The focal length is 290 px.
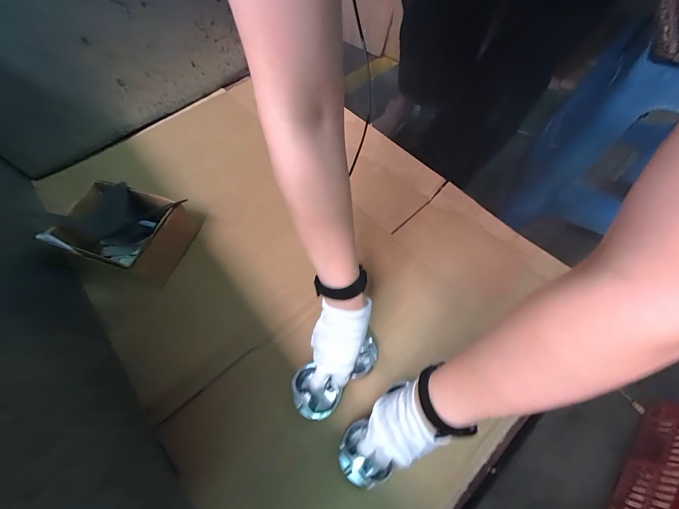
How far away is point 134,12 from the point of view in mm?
611

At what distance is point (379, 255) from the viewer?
0.590 m

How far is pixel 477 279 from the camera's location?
54.9 centimetres

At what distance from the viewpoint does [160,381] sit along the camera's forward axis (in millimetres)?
481

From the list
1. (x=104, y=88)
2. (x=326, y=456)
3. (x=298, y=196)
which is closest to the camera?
(x=298, y=196)

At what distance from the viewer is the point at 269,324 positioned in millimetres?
549

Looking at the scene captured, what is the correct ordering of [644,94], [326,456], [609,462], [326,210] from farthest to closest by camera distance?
1. [609,462]
2. [644,94]
3. [326,456]
4. [326,210]

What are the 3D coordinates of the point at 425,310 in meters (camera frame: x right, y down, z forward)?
(0.157, 0.102, 0.535)

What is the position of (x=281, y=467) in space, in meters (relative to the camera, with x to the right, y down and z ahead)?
(-0.087, 0.321, 0.442)

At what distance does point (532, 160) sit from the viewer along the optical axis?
0.751 metres

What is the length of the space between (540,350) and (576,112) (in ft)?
2.568

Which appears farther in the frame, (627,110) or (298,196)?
(627,110)

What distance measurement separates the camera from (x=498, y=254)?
56.4cm

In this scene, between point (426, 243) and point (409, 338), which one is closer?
point (409, 338)

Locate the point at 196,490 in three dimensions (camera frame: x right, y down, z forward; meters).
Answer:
(-0.203, 0.334, 0.415)

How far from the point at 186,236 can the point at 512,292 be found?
2.057 feet

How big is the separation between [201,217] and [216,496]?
19.43 inches

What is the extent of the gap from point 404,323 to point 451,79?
0.548 metres

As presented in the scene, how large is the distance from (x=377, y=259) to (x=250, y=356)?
295 millimetres

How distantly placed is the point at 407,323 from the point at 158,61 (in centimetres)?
82.9

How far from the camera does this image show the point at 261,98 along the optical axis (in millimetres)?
224

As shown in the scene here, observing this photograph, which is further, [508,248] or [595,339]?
[508,248]

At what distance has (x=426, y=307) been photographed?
53.7cm
